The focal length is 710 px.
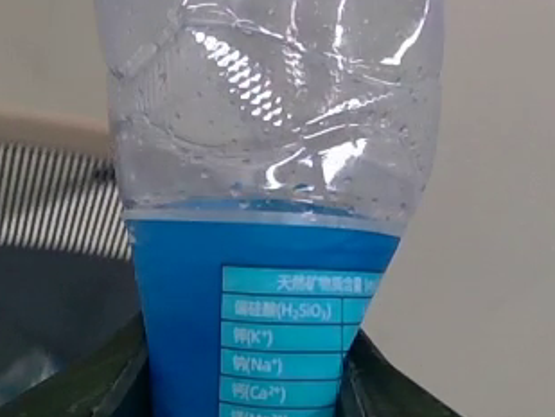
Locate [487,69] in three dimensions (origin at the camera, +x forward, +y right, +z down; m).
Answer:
(0.604, 0.179, -0.118)

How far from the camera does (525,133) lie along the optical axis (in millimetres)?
595

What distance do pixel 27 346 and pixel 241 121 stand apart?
474 millimetres

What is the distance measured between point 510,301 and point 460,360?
3.48 inches

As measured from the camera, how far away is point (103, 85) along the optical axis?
84.3cm

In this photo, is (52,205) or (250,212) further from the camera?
(52,205)

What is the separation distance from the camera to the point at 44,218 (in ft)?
1.636

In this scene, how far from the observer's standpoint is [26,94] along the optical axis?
76.3 centimetres

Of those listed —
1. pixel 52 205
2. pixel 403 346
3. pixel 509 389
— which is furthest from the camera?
pixel 403 346

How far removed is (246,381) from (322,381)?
1.2cm

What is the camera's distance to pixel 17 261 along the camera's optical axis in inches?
20.10

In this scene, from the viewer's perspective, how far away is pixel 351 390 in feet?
0.315

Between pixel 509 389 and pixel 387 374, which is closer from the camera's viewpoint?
pixel 387 374

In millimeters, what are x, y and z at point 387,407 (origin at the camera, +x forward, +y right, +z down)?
(88, 14, 25)

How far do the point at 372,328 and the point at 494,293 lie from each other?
150mm

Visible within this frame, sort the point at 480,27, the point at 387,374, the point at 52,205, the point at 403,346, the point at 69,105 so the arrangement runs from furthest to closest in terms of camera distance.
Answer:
the point at 69,105, the point at 403,346, the point at 480,27, the point at 52,205, the point at 387,374

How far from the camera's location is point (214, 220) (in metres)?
0.116

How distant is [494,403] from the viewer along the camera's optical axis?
2.214ft

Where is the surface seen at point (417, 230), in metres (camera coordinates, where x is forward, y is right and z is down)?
(0.687, 0.136, 0.022)

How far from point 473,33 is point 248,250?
543 mm

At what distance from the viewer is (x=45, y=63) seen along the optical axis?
29.74 inches
